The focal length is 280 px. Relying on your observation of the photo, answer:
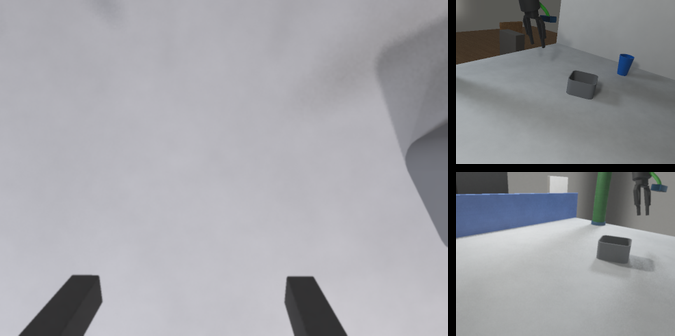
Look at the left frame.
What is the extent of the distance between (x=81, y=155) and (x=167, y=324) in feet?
0.48

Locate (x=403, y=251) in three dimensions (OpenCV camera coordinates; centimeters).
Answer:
(15.1, 7.0, 23.1)

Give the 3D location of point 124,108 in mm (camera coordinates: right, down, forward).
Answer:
(-76, -46, 212)

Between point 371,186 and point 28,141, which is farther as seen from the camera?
point 371,186

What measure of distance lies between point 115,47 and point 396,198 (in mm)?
257

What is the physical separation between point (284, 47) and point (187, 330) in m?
0.24

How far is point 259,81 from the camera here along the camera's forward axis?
0.724ft

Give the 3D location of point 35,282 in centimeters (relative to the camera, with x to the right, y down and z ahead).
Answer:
(-14.2, 8.6, 20.7)

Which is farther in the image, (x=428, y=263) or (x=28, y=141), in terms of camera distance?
(x=428, y=263)

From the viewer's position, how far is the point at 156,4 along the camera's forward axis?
0.21m

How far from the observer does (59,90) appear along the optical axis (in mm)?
208

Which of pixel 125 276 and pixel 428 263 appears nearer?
pixel 125 276

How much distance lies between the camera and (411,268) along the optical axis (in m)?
0.23

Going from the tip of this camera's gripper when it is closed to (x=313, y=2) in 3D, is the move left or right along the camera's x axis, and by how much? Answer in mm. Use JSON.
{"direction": "right", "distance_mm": 83}

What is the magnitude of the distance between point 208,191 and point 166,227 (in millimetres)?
43

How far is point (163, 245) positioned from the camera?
0.21 metres

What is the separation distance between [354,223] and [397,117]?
96 millimetres

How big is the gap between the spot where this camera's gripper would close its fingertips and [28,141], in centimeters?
18.6

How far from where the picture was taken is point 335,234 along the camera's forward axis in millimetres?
226

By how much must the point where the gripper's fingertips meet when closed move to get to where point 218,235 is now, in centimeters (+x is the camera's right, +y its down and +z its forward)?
(0.6, 1.1, 12.2)

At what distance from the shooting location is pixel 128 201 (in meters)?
0.21

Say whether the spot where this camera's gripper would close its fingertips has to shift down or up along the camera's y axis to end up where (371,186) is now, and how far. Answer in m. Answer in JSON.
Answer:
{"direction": "up", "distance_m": 0.027}

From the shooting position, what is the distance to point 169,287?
0.707ft

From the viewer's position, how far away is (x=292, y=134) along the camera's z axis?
22.3 centimetres

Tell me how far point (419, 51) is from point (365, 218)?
0.15 metres
